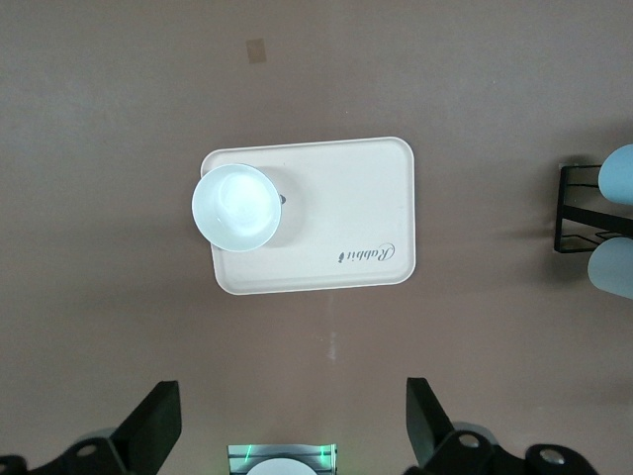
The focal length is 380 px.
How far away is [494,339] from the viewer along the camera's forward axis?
24.60 inches

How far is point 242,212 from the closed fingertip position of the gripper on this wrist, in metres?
0.42

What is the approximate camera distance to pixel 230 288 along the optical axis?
23.62 inches

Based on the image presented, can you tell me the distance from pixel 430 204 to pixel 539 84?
8.71 inches

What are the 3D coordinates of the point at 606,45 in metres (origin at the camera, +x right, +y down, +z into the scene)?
(0.393, -0.269, 0.521)

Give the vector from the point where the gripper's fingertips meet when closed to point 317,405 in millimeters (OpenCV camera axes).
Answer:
(8, 217, 488)

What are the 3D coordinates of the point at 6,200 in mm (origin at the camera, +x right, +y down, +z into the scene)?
(-468, -62, 568)

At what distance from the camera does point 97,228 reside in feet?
1.90

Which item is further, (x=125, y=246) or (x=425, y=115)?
(x=125, y=246)

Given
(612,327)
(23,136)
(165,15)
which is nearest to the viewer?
(165,15)

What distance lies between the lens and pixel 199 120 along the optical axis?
54.2 centimetres

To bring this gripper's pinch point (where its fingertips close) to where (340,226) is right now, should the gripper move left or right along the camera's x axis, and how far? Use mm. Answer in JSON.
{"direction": "right", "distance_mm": 42}

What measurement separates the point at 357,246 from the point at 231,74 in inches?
11.97

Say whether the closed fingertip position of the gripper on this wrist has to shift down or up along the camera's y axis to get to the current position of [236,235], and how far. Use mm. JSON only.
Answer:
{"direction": "up", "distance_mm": 72}

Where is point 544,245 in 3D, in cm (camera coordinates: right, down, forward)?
(34.7, 0.6, 58.8)

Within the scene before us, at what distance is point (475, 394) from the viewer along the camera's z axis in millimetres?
648

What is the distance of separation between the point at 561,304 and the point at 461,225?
8.51 inches

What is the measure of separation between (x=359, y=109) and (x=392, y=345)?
1.222 ft

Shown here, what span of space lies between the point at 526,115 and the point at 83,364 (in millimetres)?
794

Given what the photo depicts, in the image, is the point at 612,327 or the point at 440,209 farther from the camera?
the point at 612,327

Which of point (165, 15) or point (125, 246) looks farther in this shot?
point (125, 246)

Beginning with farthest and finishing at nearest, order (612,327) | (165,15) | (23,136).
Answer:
(612,327) → (23,136) → (165,15)

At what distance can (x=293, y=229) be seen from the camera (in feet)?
1.90

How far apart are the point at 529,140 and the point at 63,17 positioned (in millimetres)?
666

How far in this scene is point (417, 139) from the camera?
0.55 metres

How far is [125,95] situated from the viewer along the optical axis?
53.4 cm

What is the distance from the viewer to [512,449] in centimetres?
67.5
